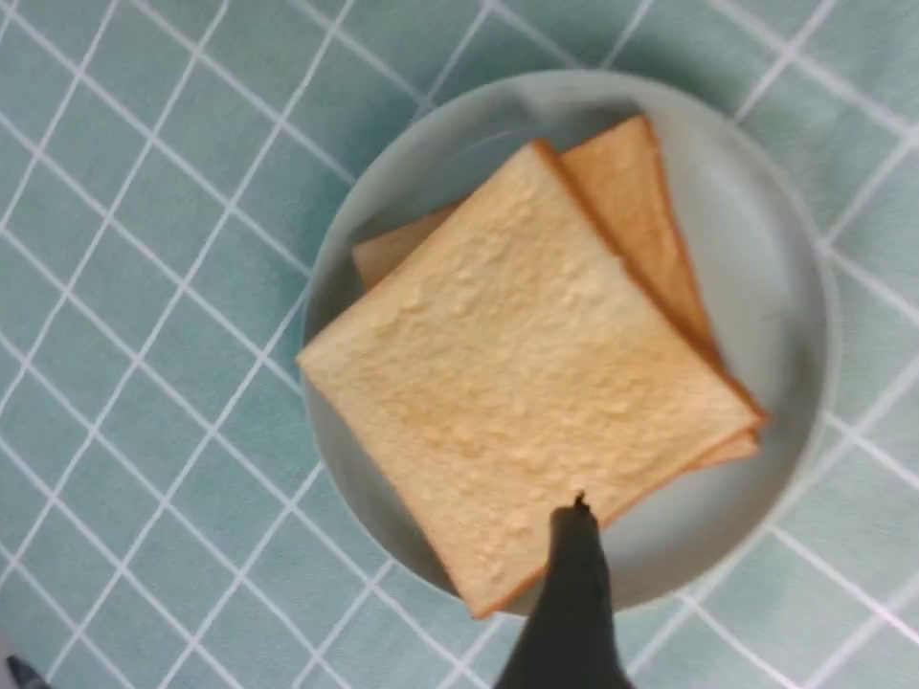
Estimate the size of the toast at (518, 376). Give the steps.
Physical size ≈ 10.8 cm
Edges: (423, 242), (617, 515)
Size in the image = sqrt((617 - 423)^2 + (515 - 242)^2) = 335 px
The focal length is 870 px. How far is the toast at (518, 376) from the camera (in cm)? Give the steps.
Depth = focal length * physical size / size in the image = 870 * 10.8 / 335 = 28.0 cm
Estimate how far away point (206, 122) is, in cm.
37.0
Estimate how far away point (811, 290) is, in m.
0.28
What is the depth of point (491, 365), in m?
0.29
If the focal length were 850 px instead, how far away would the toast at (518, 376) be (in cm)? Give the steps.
Depth = focal length * physical size / size in the image = 850 * 10.8 / 335 = 27.4 cm
